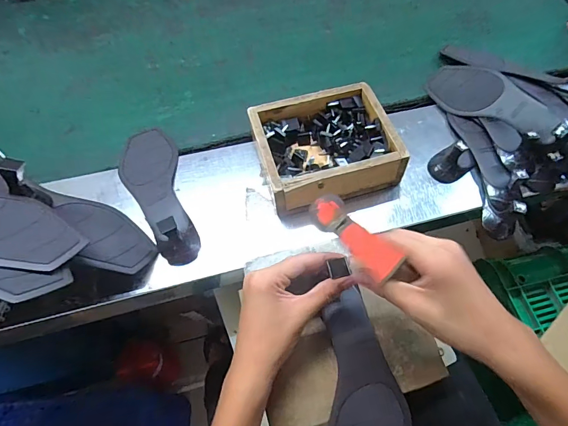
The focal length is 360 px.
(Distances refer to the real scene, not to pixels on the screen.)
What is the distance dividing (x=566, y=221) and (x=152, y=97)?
3.691 ft

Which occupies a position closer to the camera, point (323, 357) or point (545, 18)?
point (323, 357)

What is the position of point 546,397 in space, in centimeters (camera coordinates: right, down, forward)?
(19.8, 13.9, 25.5)

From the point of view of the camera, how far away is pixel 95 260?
16.33 inches

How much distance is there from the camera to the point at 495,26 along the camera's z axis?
68.1cm

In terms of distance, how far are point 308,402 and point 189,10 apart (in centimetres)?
75.8

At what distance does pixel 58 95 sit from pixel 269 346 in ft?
2.09

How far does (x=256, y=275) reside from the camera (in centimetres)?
33.1

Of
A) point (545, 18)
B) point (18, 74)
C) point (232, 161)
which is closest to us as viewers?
point (232, 161)

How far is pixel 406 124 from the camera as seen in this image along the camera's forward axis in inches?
22.04

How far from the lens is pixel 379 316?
1.237 feet

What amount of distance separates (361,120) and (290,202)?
6.68 inches

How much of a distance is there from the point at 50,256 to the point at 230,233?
189mm

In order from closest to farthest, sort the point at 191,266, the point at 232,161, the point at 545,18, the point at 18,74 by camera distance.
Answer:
the point at 191,266, the point at 232,161, the point at 545,18, the point at 18,74

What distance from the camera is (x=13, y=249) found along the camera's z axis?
36.8cm

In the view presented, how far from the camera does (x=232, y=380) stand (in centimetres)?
32.4

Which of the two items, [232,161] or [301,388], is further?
[232,161]

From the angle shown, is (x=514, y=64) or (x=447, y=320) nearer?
(x=447, y=320)

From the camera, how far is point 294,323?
1.075ft

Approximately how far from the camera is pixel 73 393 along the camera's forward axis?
3.071 ft

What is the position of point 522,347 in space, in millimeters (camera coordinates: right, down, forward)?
(183, 104, 262)

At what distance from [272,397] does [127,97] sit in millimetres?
561

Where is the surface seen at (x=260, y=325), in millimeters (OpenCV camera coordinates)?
(-19, 99, 325)
